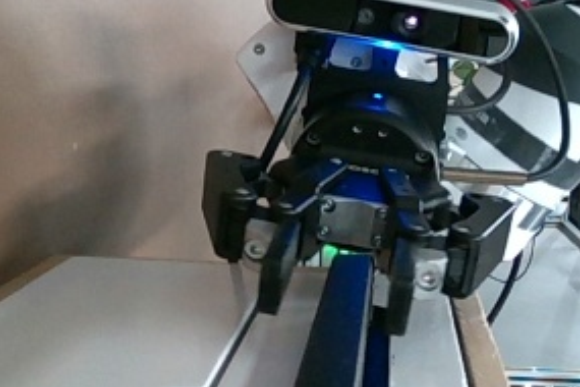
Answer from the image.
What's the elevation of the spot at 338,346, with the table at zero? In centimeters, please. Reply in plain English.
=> Measured up from the table, the spot at 338,346 is at 15.7 cm.
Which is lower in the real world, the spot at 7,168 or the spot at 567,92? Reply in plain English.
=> Of the spot at 7,168 and the spot at 567,92, the spot at 7,168 is lower.
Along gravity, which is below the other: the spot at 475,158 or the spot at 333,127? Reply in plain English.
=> The one that's lower is the spot at 333,127.
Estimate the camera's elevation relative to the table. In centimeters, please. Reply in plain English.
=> The lens's height over the table is 16.8 cm.
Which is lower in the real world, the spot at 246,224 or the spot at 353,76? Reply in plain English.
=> Of the spot at 246,224 and the spot at 353,76, the spot at 246,224 is lower.
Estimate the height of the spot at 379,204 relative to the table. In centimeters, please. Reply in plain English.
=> The spot at 379,204 is 16.3 cm above the table.
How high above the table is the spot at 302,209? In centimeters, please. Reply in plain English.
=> The spot at 302,209 is 13.3 cm above the table.
